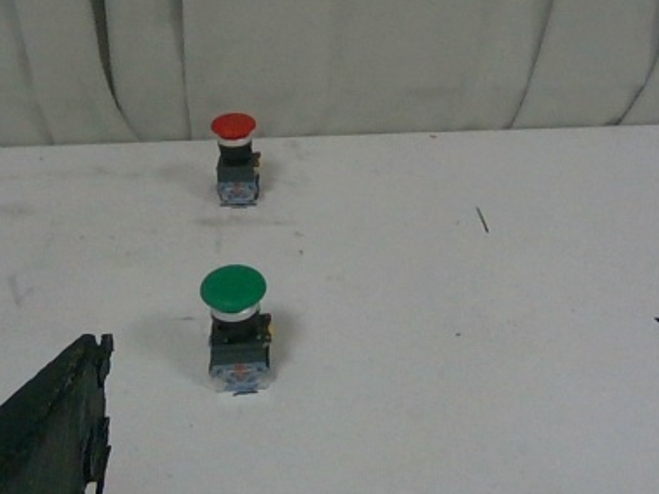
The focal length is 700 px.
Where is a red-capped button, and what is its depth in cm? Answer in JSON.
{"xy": [232, 126], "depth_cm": 57.9}
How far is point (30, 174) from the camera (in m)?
0.664
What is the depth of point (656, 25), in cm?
65.1
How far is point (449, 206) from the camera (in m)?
0.607
